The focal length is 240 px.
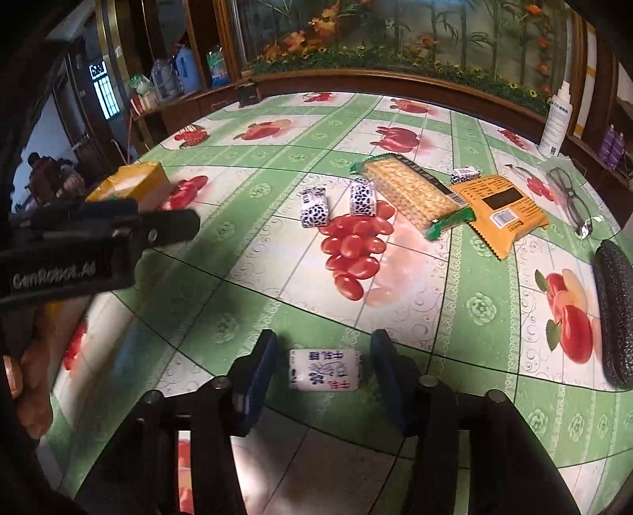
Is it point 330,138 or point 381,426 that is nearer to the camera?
point 381,426

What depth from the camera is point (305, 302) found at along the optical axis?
143 mm

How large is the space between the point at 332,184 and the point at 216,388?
0.192 m

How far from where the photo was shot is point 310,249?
16.7 cm

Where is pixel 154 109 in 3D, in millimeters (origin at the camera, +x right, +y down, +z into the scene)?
(-1191, -1160, 1116)

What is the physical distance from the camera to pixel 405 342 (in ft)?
0.407

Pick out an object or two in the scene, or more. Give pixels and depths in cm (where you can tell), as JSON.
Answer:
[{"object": "white spray bottle", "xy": [556, 119]}, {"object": "orange packet", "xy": [503, 208], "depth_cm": 15.9}, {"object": "cracker pack", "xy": [412, 192], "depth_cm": 16.9}, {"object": "small white-and-blue candy packet", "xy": [325, 370], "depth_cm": 10.5}, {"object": "black glasses case", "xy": [615, 313]}]

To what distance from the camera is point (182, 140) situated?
36.9 centimetres

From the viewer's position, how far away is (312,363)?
10.7cm

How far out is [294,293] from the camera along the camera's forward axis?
5.82 inches

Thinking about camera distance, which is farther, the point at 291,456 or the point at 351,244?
the point at 351,244

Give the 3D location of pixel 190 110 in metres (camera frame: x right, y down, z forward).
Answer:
(-0.808, -0.986, 1.074)

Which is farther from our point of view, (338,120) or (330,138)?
(338,120)

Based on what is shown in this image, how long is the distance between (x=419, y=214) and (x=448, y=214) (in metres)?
0.022

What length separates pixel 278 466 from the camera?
89 mm

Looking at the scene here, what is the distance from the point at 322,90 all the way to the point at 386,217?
3.773ft

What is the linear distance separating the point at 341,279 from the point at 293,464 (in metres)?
0.109

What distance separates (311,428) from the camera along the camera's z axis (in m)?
0.102
